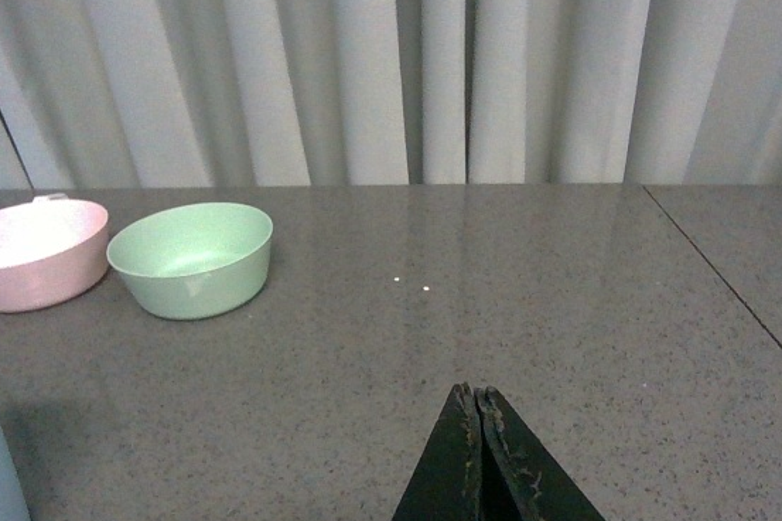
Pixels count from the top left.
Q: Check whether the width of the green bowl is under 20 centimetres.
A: yes
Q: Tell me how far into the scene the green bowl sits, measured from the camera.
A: 46.8 centimetres
